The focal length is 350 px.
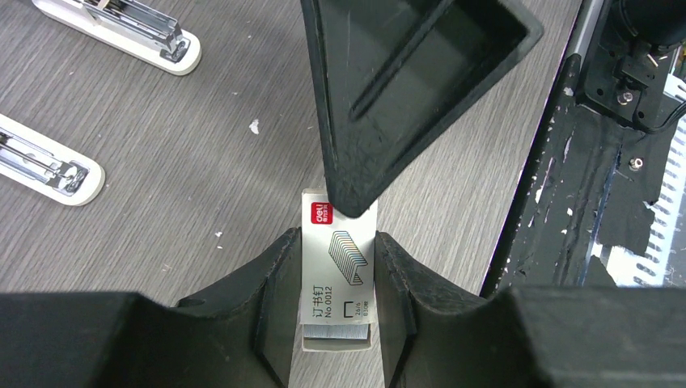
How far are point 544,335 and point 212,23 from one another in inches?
10.82

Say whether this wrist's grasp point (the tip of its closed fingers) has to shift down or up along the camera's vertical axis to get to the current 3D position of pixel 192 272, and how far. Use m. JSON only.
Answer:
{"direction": "down", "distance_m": 0.029}

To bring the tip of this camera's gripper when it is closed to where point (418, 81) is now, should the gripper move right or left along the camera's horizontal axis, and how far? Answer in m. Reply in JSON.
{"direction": "right", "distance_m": 0.025}

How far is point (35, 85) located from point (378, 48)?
0.770 ft

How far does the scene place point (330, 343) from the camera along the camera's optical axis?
14.3 centimetres

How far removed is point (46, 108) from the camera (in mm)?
216

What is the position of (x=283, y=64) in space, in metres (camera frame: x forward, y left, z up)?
(0.249, 0.042, 0.094)

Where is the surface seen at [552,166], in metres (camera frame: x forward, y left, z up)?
(0.273, -0.166, 0.023)

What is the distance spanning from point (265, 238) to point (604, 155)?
0.905ft

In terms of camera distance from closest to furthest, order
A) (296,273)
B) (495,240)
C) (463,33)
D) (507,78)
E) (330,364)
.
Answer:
(463,33)
(296,273)
(330,364)
(495,240)
(507,78)

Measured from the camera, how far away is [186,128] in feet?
0.75

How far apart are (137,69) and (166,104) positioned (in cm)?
3.1

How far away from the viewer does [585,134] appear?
28.3 centimetres

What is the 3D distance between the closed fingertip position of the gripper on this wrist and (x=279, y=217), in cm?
8.9

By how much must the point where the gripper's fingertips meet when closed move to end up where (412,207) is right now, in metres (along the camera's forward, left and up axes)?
(0.097, -0.051, 0.010)

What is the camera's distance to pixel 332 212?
0.13 m

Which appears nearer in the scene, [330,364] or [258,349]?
[258,349]

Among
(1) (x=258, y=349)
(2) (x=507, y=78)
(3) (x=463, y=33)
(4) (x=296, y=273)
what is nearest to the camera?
(1) (x=258, y=349)

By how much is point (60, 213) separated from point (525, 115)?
1.089 feet

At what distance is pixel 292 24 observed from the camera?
256mm

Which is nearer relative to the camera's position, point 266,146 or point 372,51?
point 372,51

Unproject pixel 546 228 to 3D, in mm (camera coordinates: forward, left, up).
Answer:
(262, -154, -24)

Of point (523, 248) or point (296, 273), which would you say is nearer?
point (296, 273)

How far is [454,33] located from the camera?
99 mm

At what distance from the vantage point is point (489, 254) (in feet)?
0.82

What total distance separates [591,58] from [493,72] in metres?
0.27

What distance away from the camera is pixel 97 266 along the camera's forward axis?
0.20 metres
